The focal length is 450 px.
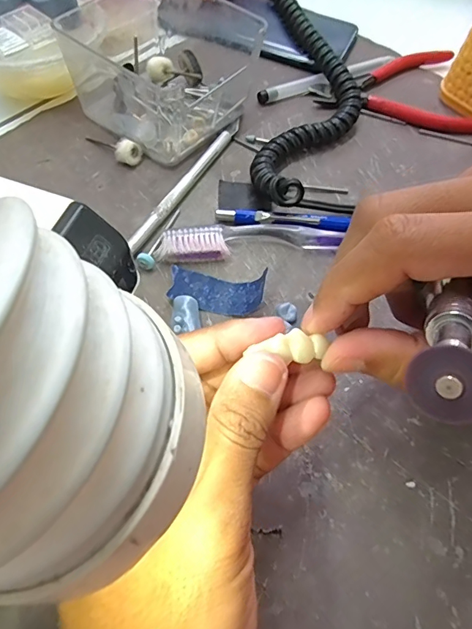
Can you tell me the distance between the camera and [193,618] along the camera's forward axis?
114 millimetres

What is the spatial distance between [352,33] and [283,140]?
0.549 ft

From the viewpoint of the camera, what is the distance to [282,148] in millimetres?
283

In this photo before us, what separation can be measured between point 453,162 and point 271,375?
0.249 metres

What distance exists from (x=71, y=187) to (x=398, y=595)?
26.5cm

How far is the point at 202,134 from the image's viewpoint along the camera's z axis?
0.953 ft

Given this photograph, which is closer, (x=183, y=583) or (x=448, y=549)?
(x=183, y=583)

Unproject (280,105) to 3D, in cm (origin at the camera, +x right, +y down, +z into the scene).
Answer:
(3.2, -15.4, 32.4)

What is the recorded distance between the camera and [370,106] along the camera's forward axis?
0.328 metres

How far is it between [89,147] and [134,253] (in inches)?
3.76

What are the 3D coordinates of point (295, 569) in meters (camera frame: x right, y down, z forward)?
(0.024, 0.101, 0.186)

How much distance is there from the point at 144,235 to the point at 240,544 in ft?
0.559

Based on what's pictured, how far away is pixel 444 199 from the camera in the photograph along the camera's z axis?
0.140 meters

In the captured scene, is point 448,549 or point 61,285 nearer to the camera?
point 61,285

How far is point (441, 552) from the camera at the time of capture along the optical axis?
195 mm

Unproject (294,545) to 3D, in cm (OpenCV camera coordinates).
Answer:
(2.3, 9.4, 19.0)

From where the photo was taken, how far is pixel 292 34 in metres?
0.347

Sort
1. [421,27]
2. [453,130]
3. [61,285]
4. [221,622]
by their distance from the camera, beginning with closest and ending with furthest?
[61,285]
[221,622]
[453,130]
[421,27]

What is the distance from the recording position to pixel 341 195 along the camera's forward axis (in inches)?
11.27

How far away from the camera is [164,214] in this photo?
0.844 ft

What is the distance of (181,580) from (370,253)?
103 mm

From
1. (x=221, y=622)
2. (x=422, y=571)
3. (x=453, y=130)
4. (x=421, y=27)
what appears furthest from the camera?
(x=421, y=27)

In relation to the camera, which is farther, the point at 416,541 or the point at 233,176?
the point at 233,176
